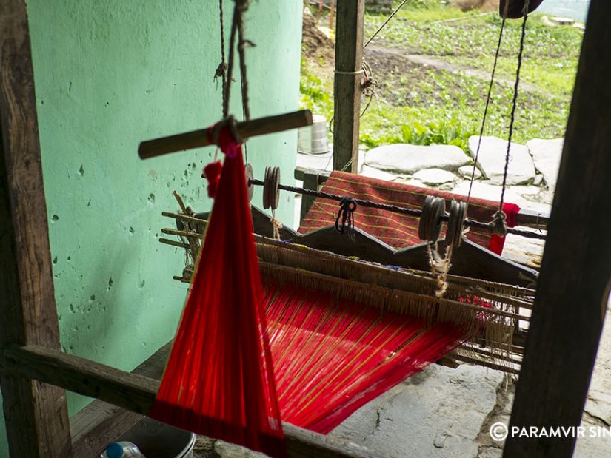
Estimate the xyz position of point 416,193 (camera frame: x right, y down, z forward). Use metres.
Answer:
(0.42, -0.14, 2.31)

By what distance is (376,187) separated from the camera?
2379 mm

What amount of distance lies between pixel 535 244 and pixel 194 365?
11.9 ft

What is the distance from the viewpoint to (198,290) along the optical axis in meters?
1.11

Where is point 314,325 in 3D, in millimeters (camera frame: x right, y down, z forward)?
(25, 268, 1701)

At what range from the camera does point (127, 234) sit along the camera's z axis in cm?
217

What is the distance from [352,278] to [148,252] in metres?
0.95

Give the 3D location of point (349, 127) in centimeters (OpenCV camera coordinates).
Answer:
(21, -50, 298)

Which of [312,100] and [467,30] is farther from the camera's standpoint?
[467,30]

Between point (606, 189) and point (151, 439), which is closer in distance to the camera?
point (606, 189)

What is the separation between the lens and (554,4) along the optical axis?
17.2 metres

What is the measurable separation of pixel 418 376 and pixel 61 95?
6.40 ft

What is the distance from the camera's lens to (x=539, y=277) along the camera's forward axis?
1007 millimetres

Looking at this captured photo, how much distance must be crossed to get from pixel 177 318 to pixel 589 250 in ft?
6.48

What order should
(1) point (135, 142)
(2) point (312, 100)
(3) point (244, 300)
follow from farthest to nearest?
(2) point (312, 100) → (1) point (135, 142) → (3) point (244, 300)

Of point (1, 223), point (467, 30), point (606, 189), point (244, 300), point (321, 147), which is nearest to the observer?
point (606, 189)

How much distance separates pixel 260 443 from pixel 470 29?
11794mm

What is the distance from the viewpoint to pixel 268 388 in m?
1.23

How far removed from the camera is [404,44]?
10398 millimetres

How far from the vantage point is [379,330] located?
1.65 meters

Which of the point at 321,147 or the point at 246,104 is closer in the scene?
the point at 246,104

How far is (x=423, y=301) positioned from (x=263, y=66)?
171cm

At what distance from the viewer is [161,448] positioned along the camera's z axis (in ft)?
7.16
